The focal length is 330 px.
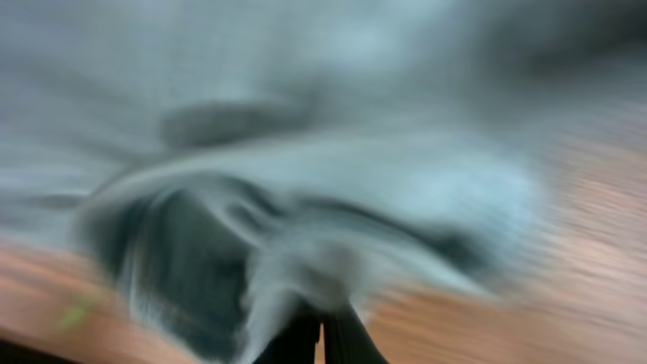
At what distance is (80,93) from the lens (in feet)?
0.417

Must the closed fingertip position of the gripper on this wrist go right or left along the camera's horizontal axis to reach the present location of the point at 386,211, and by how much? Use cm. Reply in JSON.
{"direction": "right", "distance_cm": 2.5}

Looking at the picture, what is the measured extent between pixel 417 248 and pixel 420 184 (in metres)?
0.029

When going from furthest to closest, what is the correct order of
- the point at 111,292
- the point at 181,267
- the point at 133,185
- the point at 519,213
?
the point at 111,292
the point at 181,267
the point at 133,185
the point at 519,213

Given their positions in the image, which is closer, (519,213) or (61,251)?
(519,213)

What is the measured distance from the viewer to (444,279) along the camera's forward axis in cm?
13.5

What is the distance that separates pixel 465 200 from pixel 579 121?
40 millimetres

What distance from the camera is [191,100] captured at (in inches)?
4.69

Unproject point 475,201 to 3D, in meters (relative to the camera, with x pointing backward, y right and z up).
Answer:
(-0.114, 0.054, -0.007)

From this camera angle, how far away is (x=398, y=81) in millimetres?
100

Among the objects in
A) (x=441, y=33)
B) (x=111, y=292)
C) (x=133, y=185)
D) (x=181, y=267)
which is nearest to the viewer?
(x=441, y=33)

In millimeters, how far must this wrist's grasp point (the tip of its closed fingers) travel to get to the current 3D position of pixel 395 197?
47

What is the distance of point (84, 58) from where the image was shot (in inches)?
4.66

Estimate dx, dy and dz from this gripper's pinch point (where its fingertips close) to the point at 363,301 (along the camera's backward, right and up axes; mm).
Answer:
(-57, 20, -21)

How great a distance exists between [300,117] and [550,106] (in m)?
0.075

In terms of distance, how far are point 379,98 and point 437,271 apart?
0.247 ft

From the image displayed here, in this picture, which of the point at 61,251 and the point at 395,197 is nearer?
the point at 395,197

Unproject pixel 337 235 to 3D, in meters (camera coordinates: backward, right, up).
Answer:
(-0.134, 0.007, -0.022)

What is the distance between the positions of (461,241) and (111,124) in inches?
5.73

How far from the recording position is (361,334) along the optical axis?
0.063 m

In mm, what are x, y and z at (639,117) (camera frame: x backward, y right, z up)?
(-89, 88, 17)

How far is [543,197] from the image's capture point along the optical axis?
10.7 centimetres

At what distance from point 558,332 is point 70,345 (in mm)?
317

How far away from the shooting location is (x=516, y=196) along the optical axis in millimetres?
109

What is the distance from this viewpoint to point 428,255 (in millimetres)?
130

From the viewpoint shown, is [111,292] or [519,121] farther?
[111,292]

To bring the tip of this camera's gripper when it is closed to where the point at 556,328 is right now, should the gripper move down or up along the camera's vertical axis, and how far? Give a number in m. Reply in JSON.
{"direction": "down", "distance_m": 0.027}
